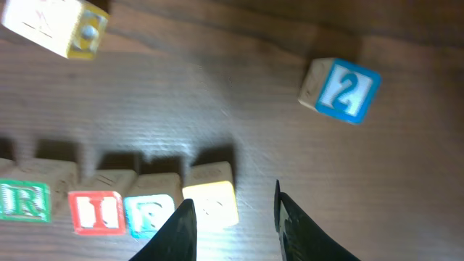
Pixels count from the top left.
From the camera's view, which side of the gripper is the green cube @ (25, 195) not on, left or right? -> right
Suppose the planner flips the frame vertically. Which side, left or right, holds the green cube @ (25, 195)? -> left
